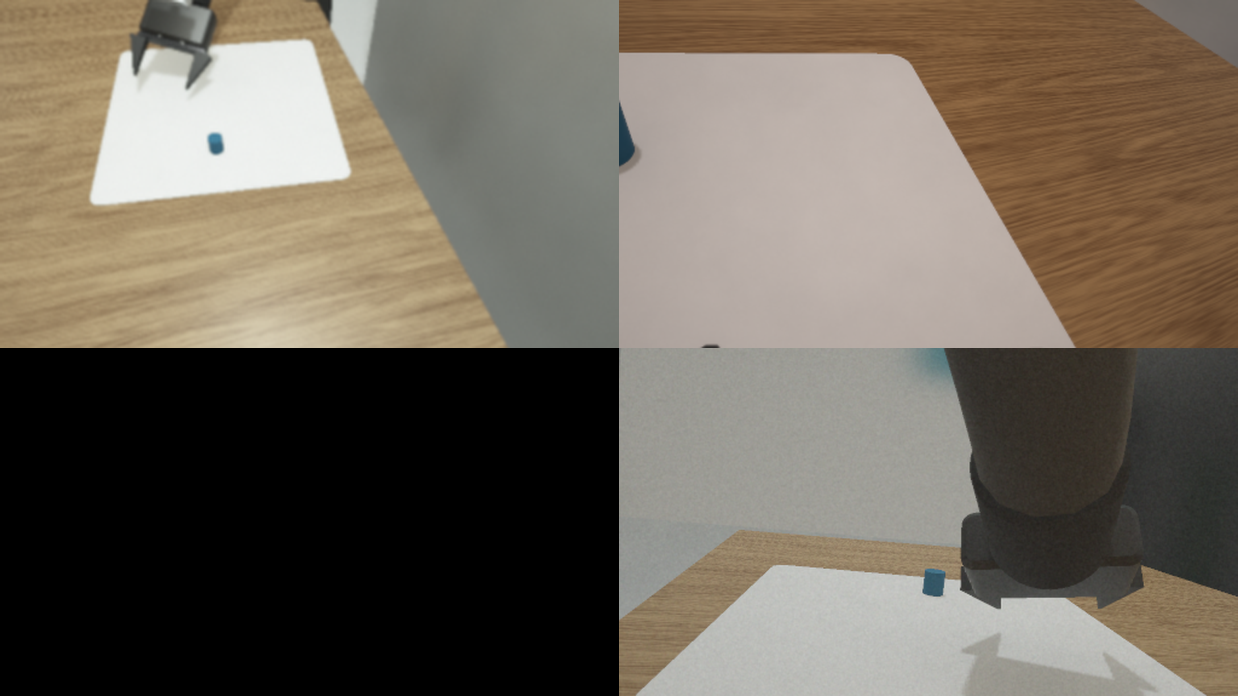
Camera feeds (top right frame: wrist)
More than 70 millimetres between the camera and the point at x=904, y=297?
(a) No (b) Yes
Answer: (b)
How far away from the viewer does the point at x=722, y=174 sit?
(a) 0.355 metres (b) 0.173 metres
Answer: (b)
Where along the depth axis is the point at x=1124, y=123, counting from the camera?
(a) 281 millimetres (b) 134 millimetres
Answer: (a)
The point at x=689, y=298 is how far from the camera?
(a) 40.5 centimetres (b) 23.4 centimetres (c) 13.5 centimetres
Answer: (c)
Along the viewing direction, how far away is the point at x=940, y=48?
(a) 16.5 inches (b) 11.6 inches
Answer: (b)
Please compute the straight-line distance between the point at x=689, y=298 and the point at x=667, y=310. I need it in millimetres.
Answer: 7 millimetres
